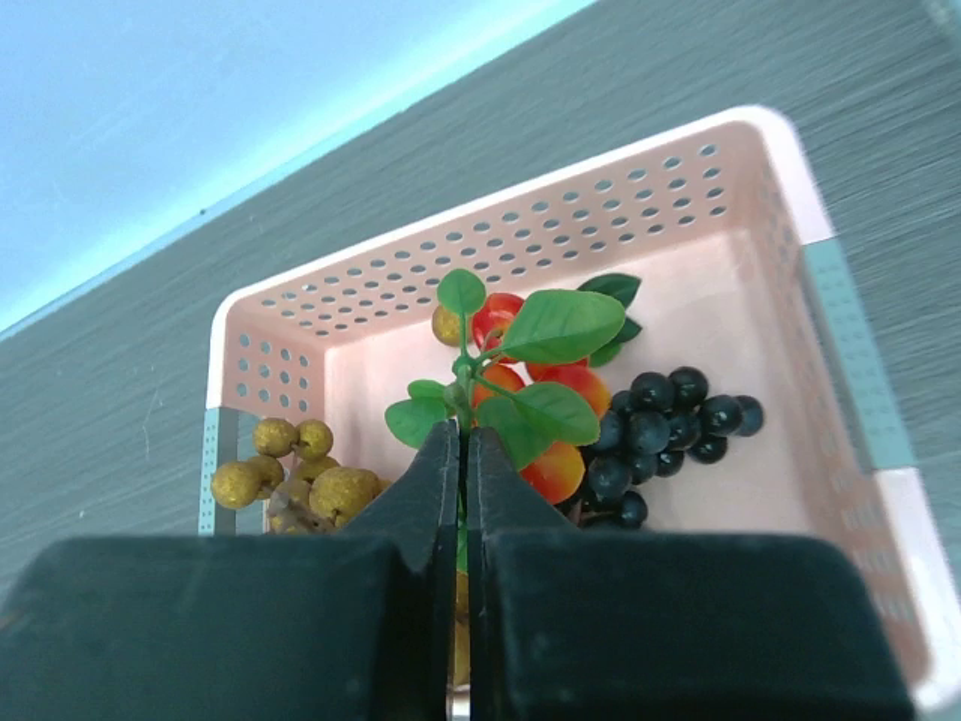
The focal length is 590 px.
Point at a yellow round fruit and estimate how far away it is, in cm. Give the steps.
Pixel: (234, 484)
Edges: (210, 485), (260, 485)
Span in the image = 260 − 210 = 50 px
Real span ≈ 2.1 cm
Distance = focal length × real span ÷ span in the image = 590 × 2.1 ÷ 50 = 24.8 cm
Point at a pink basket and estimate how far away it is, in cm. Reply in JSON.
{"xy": [706, 209], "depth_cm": 27.9}
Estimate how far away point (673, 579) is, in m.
0.033
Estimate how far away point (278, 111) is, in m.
0.449
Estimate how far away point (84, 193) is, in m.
0.482
